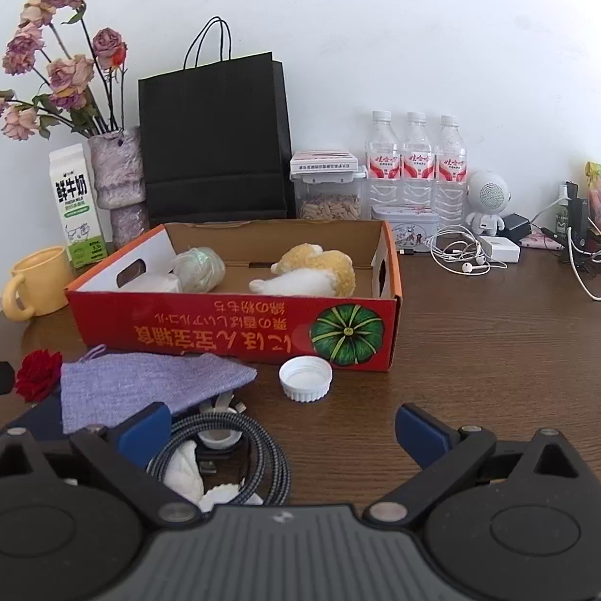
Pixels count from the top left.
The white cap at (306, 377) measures 4.0 cm across.
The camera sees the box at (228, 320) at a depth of 29.9 cm.
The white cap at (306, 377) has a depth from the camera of 28.0 cm.
